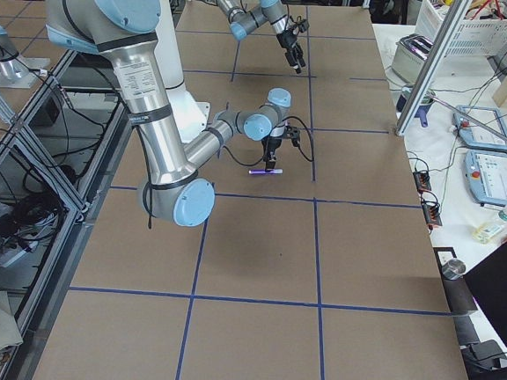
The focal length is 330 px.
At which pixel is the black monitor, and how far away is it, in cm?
(503, 281), 85.3 cm
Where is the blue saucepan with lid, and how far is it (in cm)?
(429, 97), 163.0 cm
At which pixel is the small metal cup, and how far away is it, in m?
(454, 269), 1.089 m
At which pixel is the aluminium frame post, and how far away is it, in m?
(437, 60), 1.136 m
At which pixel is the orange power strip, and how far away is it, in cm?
(422, 180), 137.9 cm
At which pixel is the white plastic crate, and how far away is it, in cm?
(485, 27), 184.4 cm
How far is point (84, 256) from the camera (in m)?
1.103
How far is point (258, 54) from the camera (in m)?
1.813
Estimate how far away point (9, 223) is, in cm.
199.2
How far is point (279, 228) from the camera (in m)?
1.165
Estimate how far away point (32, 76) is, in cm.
170.5
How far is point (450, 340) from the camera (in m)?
0.949
